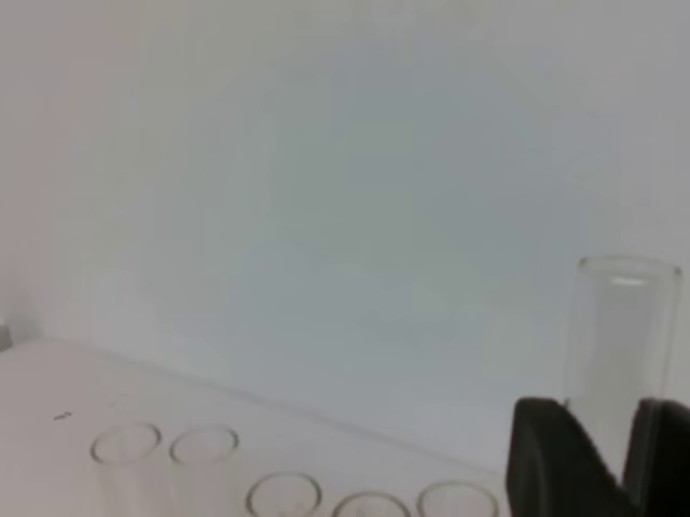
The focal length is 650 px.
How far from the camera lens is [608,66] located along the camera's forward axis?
0.285m

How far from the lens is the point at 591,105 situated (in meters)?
0.294

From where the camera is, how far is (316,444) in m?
0.426

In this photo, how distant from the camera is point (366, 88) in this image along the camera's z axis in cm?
35.7

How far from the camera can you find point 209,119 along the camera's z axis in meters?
0.437

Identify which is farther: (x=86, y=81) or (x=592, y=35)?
(x=86, y=81)

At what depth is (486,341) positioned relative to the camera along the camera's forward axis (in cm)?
35.9

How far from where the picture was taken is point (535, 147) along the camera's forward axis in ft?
1.026

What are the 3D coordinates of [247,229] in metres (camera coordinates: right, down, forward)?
(-0.059, -0.033, 0.447)

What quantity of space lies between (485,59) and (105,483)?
31.8cm

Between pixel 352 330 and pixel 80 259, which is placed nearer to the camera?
pixel 352 330

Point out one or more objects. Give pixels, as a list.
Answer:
- held tube [620,335]

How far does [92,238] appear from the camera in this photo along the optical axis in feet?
1.770

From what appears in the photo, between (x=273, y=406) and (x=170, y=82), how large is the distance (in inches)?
9.27

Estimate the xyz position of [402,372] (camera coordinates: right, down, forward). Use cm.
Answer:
(4.2, 5.7, 39.7)

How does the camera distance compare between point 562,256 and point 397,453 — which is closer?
point 562,256

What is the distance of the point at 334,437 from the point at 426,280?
0.429 feet

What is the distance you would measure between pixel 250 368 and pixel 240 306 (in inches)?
1.90
